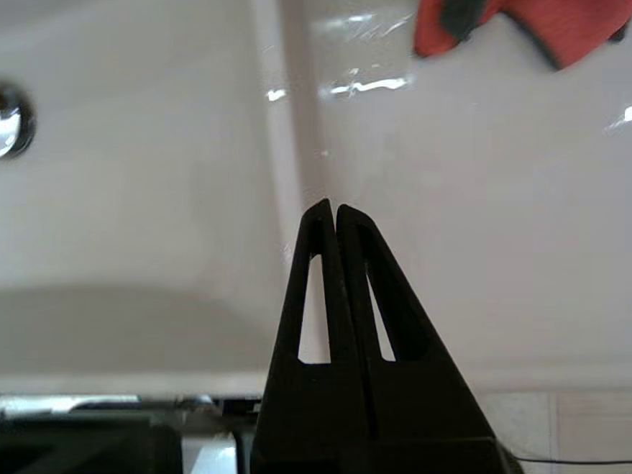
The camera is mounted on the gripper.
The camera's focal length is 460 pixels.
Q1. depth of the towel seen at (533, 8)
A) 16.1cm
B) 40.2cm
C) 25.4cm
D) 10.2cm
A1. C

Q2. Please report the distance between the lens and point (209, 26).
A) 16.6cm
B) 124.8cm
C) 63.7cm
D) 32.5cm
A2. D

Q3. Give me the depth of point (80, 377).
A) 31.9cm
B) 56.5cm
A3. A

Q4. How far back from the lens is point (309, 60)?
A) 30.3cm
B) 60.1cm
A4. A

